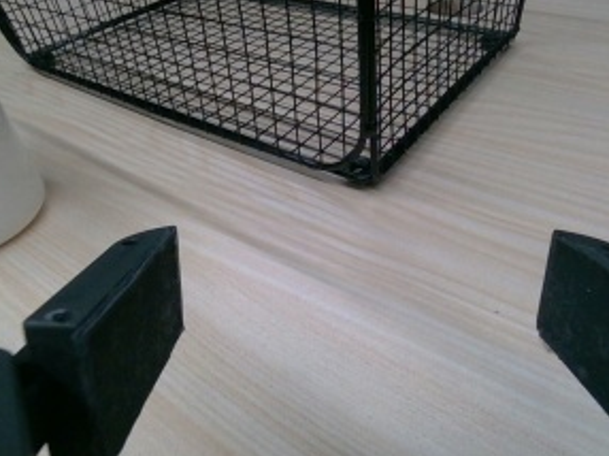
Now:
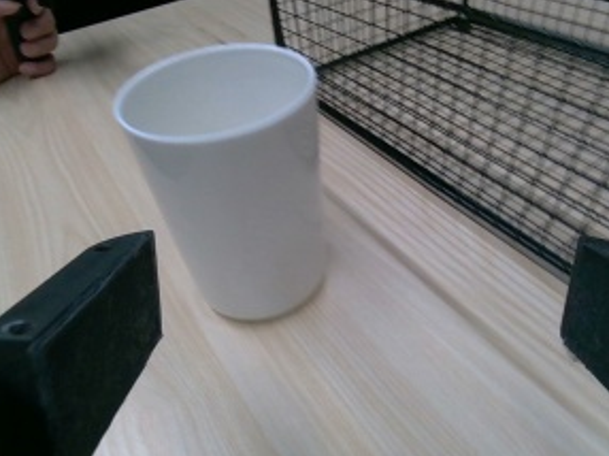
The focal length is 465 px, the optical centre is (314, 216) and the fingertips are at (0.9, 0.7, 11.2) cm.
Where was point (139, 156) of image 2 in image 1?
out of view
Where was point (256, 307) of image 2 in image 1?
out of view
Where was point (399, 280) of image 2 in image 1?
[121, 193]
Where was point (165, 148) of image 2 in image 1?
out of view
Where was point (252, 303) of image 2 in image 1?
out of view
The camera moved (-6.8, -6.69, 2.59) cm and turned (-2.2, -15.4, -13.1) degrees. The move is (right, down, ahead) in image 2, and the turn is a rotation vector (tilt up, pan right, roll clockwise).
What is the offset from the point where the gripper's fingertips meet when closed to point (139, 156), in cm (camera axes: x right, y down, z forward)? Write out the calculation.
Match in image 1: out of view, so can't triangulate
Depth ≈ 15.5 cm
Right of the camera = (x − centre x) × depth / focal length = (139 − 314) × 15.5 / 465 = -5.8 cm
Down from the camera = (y − centre y) × depth / focal length = (156 − 216) × 15.5 / 465 = -2.0 cm
Offset = (right, down, depth) − fingertips = (-5.8, -2.0, 15.5) − (0.9, 0.7, 11.2) = (-6.7, -2.7, 4.3) cm
Between the fingers? no
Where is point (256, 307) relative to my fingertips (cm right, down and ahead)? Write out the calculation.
Match in image 1: out of view, so can't triangulate
Depth ≈ 20.5 cm
Right of the camera = (x − centre x) × depth / focal length = (256 − 314) × 20.5 / 465 = -2.6 cm
Down from the camera = (y − centre y) × depth / focal length = (307 − 216) × 20.5 / 465 = 4.0 cm
Offset = (right, down, depth) − fingertips = (-2.6, 4.0, 20.5) − (0.9, 0.7, 11.2) = (-3.5, 3.3, 9.3) cm
Between the fingers? no
